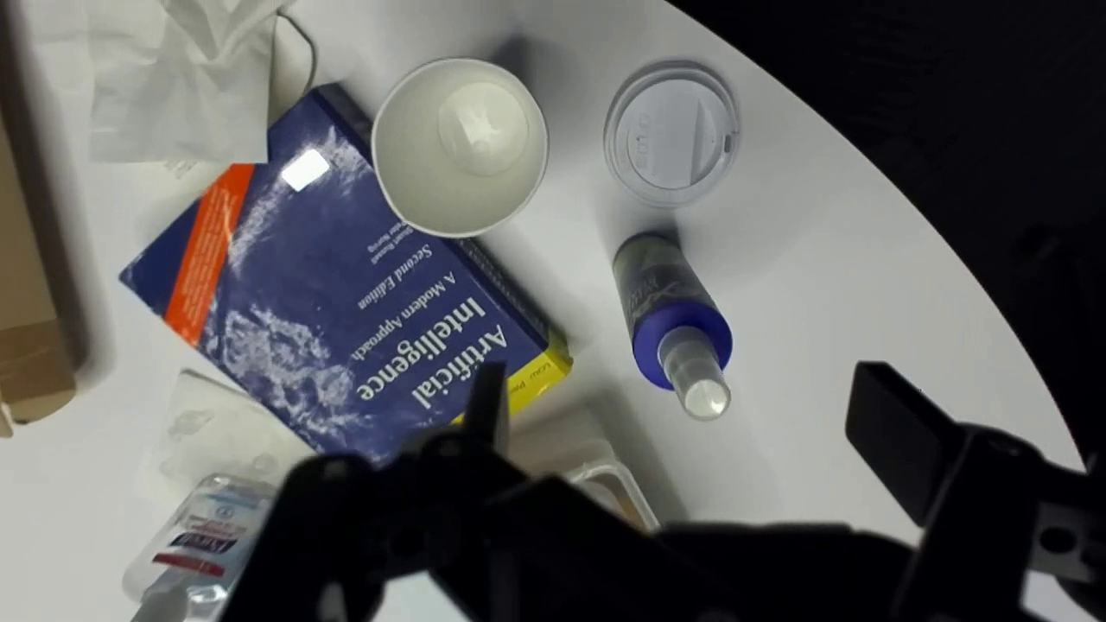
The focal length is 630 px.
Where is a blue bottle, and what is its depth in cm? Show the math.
Pixel: (681, 335)
Opposite edges: (633, 353), (714, 302)
Apparent span = √((714 - 633)² + (353 - 302)²) = 96 px
Actual span ≈ 4.5 cm
Distance = focal length · actual span / apparent span = 630 · 4.5 / 96 = 29.5 cm
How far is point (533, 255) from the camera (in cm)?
43.4
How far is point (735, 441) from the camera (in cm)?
50.2
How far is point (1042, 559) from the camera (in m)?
0.116
